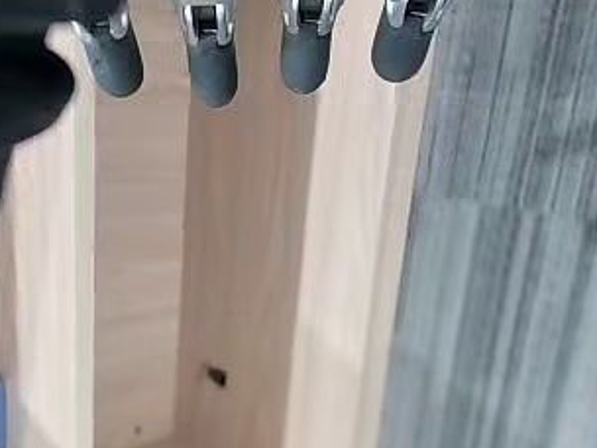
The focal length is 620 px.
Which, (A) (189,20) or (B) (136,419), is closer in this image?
(A) (189,20)

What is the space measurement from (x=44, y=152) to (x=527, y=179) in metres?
0.485

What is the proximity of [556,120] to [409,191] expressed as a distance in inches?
6.57

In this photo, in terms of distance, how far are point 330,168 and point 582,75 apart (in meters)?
0.260

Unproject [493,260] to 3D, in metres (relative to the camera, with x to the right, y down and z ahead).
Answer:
(0.207, 0.039, 0.714)

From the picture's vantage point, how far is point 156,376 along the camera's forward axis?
908mm

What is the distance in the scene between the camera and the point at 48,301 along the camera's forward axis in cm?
47.6

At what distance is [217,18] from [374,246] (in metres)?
0.593

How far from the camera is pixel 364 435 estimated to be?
0.792 metres

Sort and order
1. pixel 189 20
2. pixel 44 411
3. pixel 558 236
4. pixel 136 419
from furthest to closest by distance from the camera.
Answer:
pixel 136 419
pixel 558 236
pixel 44 411
pixel 189 20

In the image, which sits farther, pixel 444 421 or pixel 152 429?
pixel 152 429

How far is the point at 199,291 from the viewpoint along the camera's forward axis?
0.902 metres

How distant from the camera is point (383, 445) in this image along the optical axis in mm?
816

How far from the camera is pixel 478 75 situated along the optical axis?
70.2 cm

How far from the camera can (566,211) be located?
2.192ft

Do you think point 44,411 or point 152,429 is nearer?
point 44,411

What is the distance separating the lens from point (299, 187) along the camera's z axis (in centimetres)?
77.1

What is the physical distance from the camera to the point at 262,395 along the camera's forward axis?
33.29 inches

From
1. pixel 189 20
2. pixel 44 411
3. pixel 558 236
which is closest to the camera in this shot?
pixel 189 20

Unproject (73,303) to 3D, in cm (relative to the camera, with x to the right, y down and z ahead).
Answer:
(-17.3, 6.1, 45.5)

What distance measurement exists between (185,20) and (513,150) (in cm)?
59.8

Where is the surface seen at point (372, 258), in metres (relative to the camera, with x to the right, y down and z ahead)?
(0.081, 0.039, 0.726)

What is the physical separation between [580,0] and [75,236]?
51.9cm
